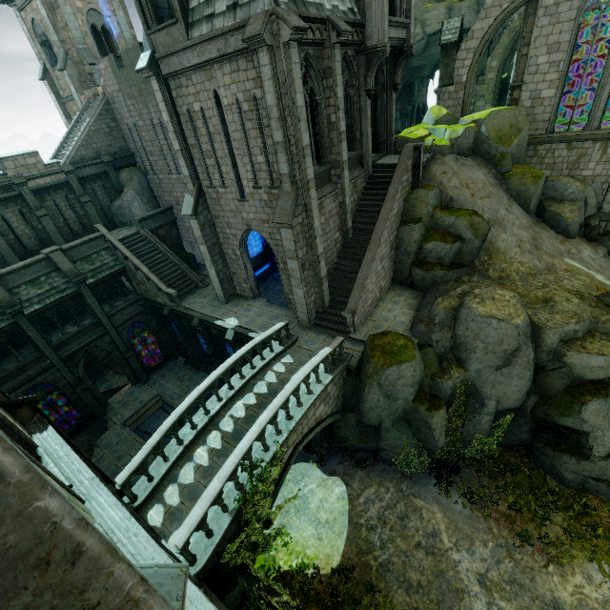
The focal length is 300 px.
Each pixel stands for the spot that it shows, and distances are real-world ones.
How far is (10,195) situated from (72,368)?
11516 millimetres

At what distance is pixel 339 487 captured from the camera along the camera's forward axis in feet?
50.5

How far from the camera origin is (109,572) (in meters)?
2.00

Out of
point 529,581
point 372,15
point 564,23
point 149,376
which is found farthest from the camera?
point 149,376

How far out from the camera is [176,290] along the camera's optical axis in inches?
852

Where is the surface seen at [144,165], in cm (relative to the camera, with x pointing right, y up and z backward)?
(-1290, 1122, -2450)

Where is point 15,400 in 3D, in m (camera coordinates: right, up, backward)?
(-6.85, -2.27, -7.23)

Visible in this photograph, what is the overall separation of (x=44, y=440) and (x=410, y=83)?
175 ft

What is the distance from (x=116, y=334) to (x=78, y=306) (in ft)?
15.4

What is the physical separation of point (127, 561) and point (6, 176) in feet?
84.9

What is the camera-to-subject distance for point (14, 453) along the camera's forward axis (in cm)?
199

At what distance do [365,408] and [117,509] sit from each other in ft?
33.8

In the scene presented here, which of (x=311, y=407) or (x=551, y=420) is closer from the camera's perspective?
(x=311, y=407)

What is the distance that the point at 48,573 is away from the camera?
6.13 ft

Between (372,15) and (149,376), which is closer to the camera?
(372,15)

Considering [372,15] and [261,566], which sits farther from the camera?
[372,15]

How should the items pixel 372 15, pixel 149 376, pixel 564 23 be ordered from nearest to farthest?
pixel 372 15 → pixel 564 23 → pixel 149 376

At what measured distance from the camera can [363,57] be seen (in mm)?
15102

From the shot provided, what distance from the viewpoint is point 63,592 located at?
187 cm

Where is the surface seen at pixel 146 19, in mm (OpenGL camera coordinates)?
(-6675, 12006, -12828)

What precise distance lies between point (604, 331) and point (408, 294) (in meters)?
8.22

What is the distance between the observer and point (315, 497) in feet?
50.2

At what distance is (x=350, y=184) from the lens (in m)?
16.7
